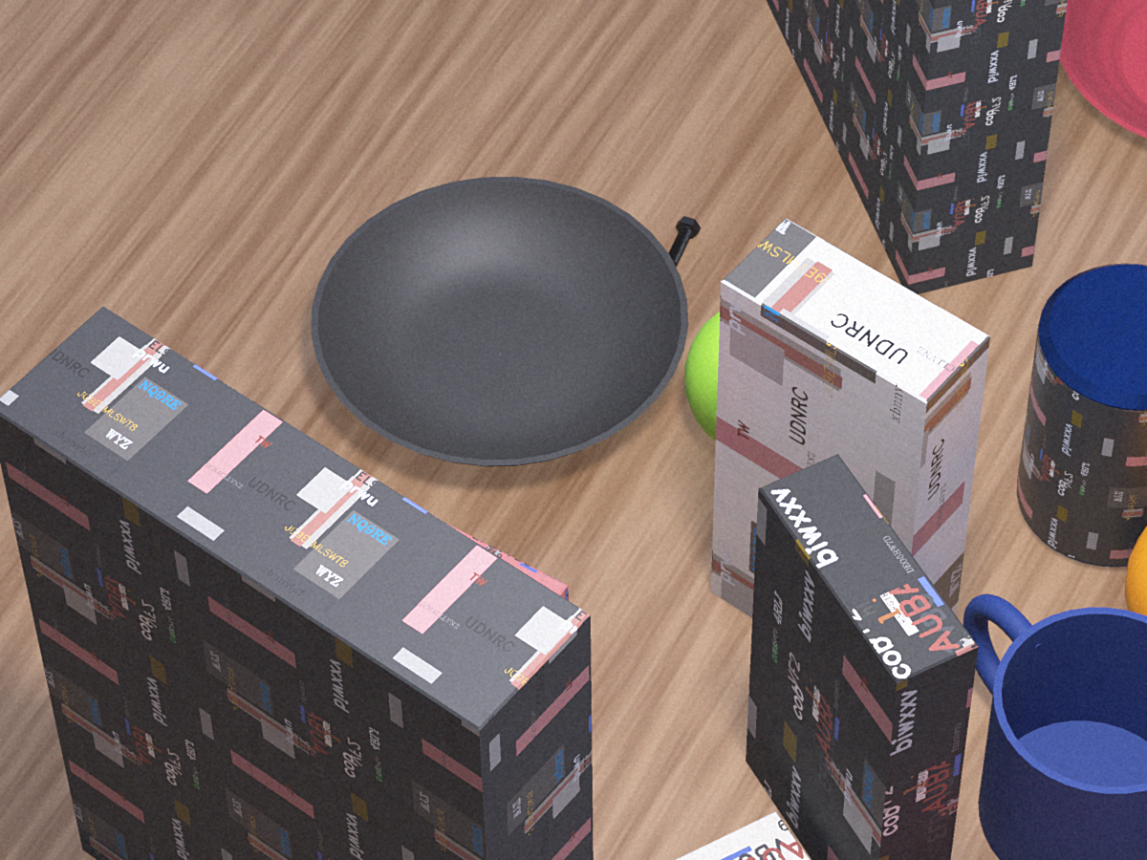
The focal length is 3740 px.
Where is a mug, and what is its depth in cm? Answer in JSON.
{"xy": [1067, 725], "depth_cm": 146.2}
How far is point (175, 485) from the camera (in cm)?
120.0
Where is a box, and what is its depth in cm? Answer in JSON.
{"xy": [845, 395], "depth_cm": 135.1}
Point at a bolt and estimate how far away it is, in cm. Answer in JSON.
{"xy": [682, 237], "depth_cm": 161.7}
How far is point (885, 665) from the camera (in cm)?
127.1
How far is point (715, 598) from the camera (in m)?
1.506
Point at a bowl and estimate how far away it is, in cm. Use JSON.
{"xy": [499, 321], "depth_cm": 159.3}
